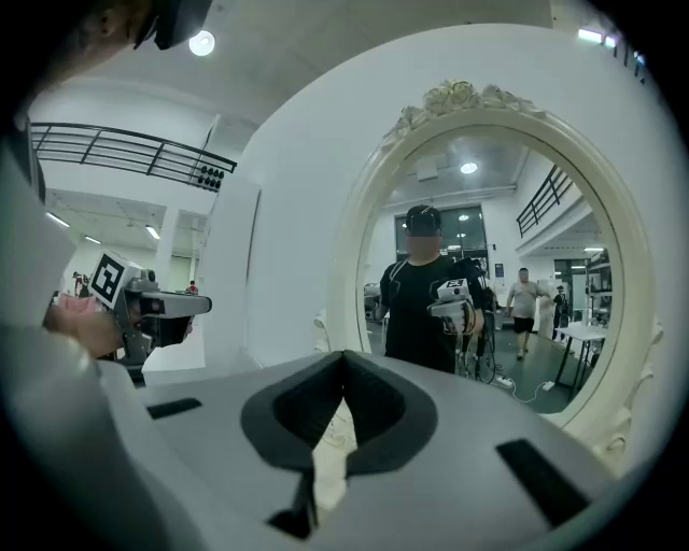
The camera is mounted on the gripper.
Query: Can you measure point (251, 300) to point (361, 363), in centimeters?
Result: approx 87.8 centimeters
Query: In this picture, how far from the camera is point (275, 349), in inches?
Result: Close to 22.1 inches.
